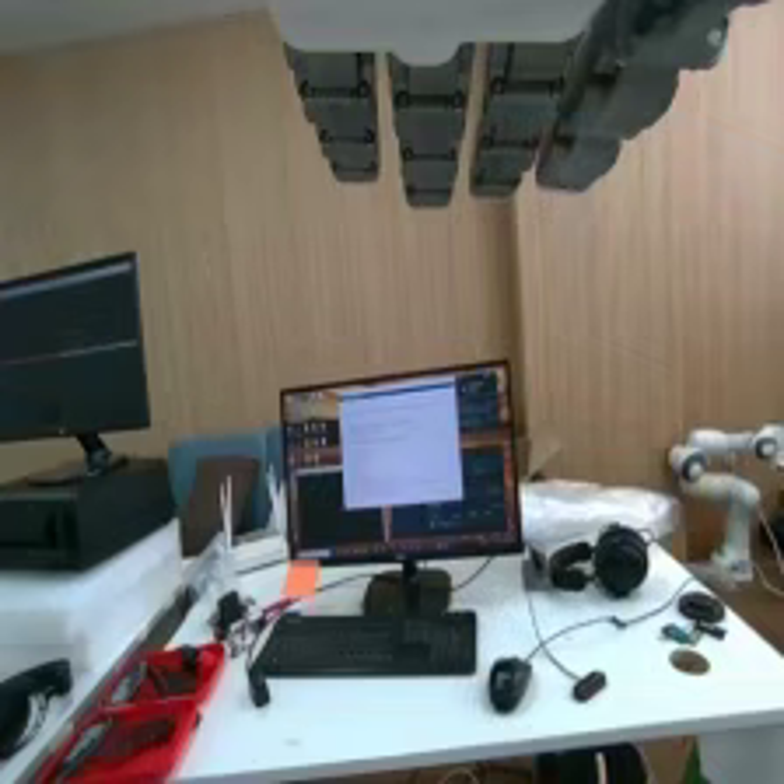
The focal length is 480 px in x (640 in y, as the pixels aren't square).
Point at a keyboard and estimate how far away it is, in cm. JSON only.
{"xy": [299, 645], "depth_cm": 96.0}
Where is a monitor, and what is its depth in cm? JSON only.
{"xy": [404, 470], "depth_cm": 107.0}
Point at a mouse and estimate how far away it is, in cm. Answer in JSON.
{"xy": [509, 680], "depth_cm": 77.5}
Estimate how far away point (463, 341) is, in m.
2.749
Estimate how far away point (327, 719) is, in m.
0.794
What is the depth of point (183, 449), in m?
2.658
